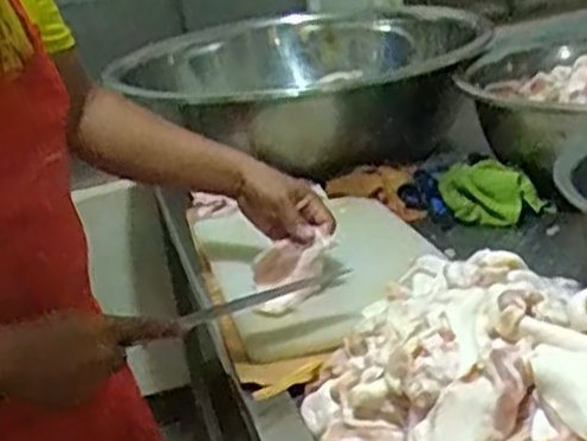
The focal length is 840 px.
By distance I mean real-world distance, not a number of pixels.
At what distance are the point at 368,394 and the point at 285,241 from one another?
0.300 meters

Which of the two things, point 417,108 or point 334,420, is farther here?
point 417,108

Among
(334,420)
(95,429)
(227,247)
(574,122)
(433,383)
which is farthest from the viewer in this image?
(227,247)

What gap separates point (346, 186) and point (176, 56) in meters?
0.379

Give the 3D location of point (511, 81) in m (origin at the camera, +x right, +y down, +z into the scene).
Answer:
(0.355, -0.226, 1.345)

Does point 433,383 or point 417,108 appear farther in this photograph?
point 417,108

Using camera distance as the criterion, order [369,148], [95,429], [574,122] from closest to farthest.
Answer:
1. [95,429]
2. [574,122]
3. [369,148]

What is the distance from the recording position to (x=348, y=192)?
123.7 cm

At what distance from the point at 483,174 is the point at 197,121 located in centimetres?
40.4

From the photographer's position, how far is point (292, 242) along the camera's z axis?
1009mm

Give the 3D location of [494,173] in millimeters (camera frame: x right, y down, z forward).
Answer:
(277, -65, 1146)

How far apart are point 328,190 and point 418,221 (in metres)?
0.150

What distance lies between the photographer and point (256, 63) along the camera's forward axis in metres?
1.571

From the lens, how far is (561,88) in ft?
3.763

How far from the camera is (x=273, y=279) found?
100.8 cm

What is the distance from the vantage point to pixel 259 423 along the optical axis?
84.4 centimetres

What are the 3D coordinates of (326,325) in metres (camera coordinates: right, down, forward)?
(0.036, 0.115, 0.921)

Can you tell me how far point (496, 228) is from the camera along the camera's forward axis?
1144mm

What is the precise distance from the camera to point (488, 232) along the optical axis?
1.153 meters

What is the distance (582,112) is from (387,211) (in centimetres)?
29.3

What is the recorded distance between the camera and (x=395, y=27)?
1.474 metres

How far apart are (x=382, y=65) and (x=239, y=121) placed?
0.464 m

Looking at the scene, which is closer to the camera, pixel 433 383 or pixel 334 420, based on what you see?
pixel 433 383
